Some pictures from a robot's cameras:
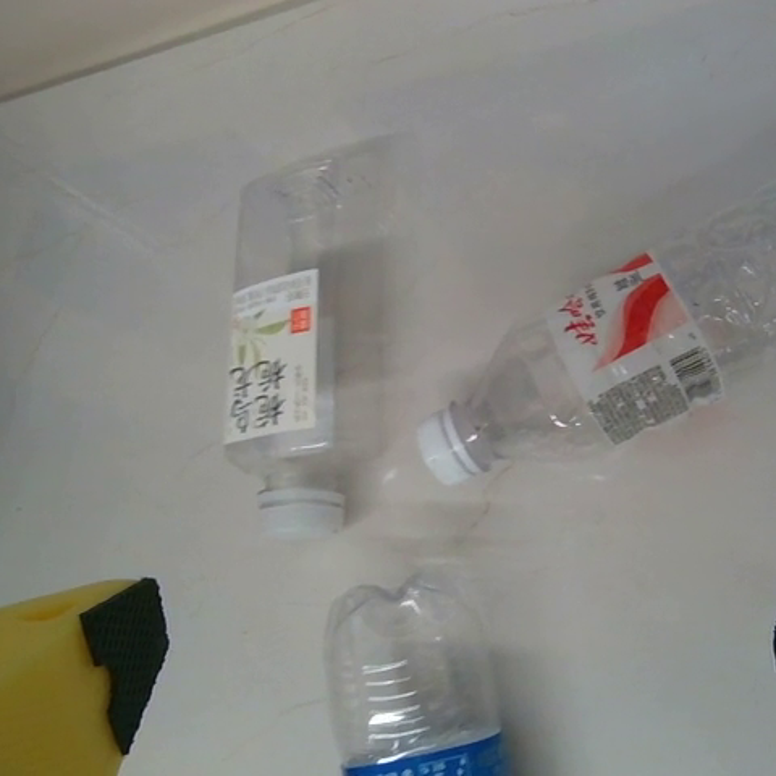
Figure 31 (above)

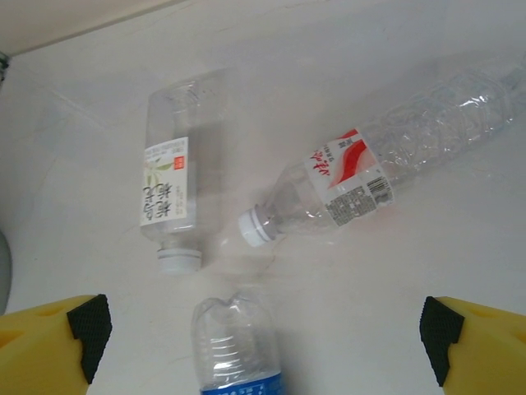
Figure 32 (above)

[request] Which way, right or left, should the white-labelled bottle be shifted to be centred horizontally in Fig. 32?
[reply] left
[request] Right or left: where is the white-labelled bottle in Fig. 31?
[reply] right
